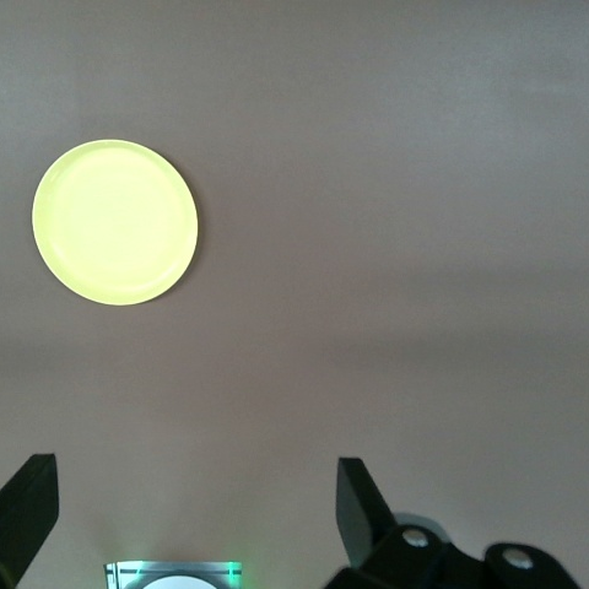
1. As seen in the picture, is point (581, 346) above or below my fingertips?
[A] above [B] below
[A]
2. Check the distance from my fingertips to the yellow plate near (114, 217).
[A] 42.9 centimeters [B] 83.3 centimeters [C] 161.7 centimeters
[A]
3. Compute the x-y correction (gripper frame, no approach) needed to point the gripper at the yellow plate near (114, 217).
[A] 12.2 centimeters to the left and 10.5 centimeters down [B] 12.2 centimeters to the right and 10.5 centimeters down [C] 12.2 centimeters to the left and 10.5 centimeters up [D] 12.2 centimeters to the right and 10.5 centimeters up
[C]
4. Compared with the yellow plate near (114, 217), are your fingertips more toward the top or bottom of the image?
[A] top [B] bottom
[B]
